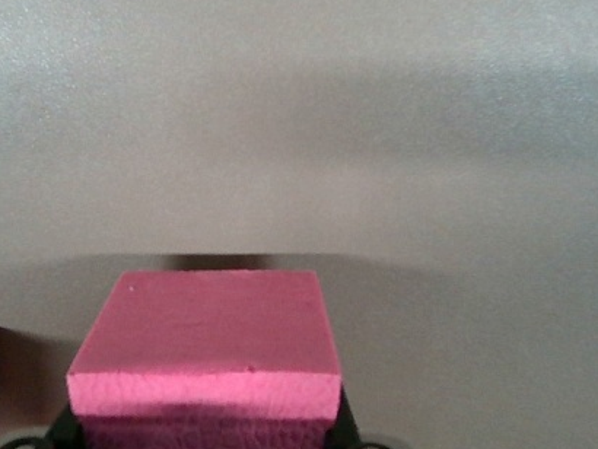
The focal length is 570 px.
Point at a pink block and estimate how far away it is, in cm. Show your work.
Pixel: (206, 373)
Edges: (75, 412), (336, 408)
Size in pixels = √((336 - 75)² + (412 - 408)²) = 261 px
True size ≈ 6.0 cm
Depth = focal length × true size / size in pixels = 570 × 6.0 / 261 = 13.1 cm
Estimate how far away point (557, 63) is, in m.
0.188
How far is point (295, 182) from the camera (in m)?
0.197
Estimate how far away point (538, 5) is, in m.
0.184
